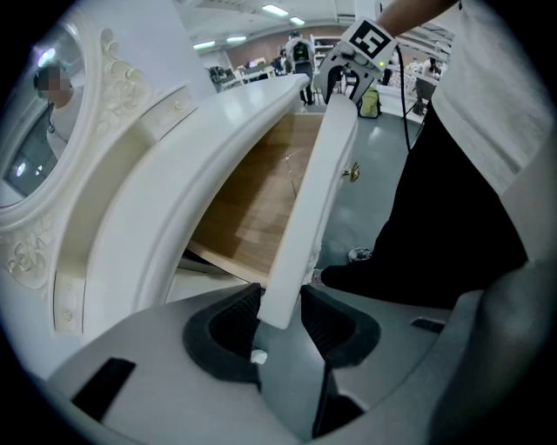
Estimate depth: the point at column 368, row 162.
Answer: 40.4in.
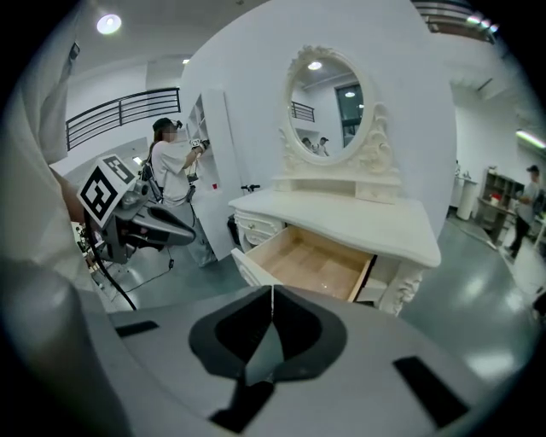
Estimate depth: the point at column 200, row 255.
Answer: 53.2in.
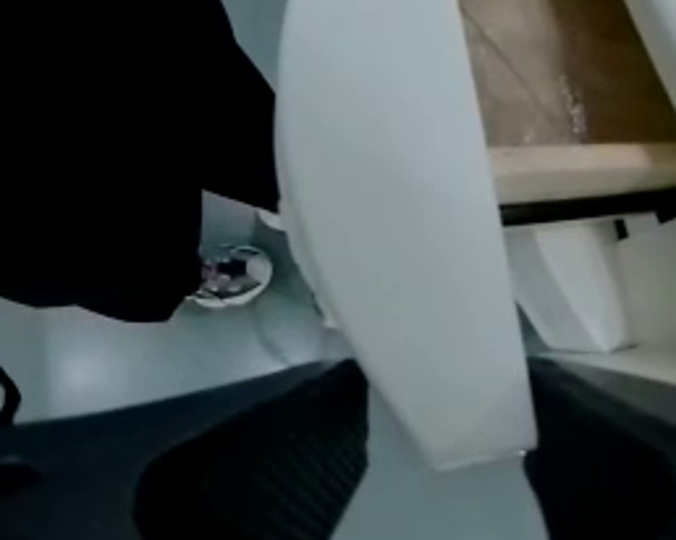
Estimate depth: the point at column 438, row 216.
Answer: 3.3in.
